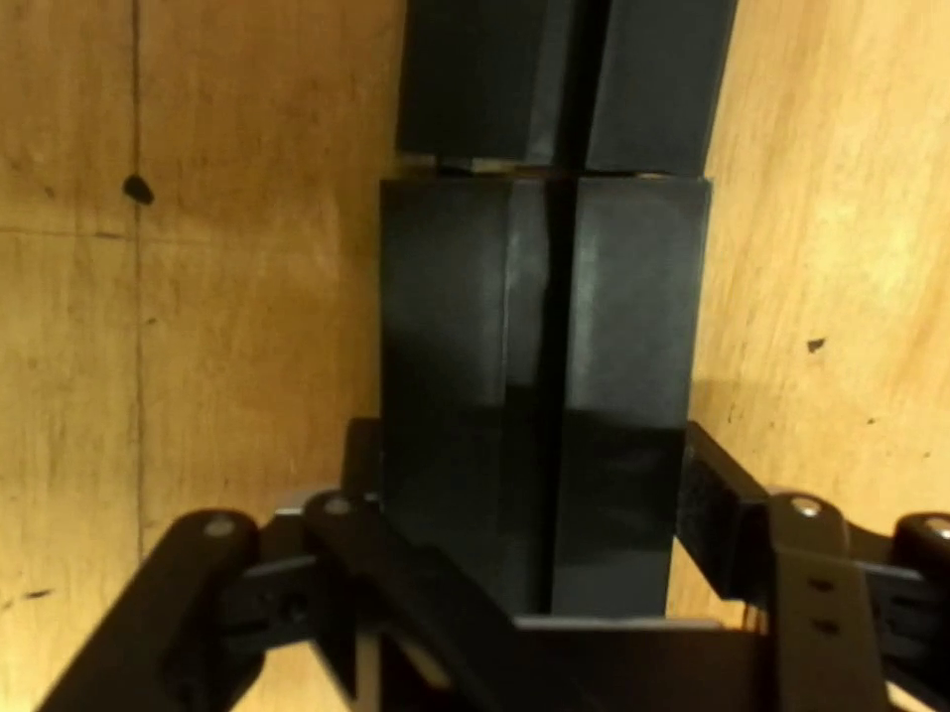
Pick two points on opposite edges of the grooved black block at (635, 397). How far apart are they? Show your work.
Actual span ~ 2.5 cm
Opposite edges: (565, 392), (687, 401)
Apparent span = sqrt((687 - 565)**2 + (401 - 392)**2) = 122 px
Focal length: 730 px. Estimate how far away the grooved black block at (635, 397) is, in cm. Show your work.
Distance = focal length * actual span / apparent span = 730 * 2.5 / 122 = 15.0 cm
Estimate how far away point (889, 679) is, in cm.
11.7
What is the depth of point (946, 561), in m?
0.108
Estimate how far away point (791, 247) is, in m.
0.173
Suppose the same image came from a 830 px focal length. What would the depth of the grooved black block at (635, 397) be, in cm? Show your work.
Distance = focal length * actual span / apparent span = 830 * 2.5 / 122 = 17.0 cm
